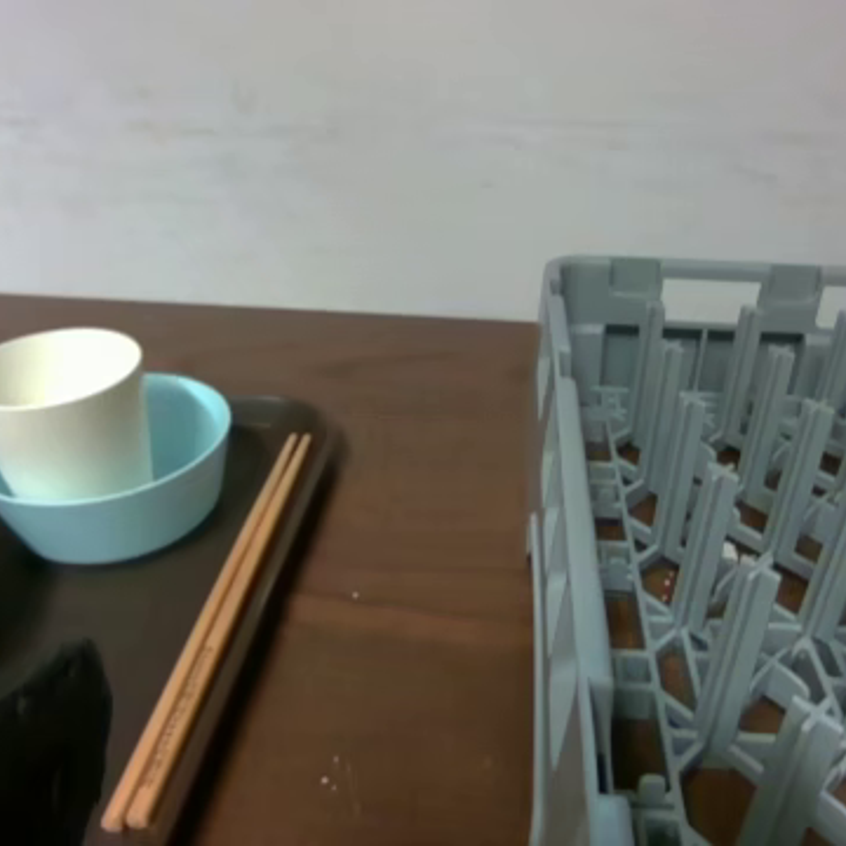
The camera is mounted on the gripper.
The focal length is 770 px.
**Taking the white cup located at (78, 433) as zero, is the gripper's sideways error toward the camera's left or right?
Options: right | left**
right

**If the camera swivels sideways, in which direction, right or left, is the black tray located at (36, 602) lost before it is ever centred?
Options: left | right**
right

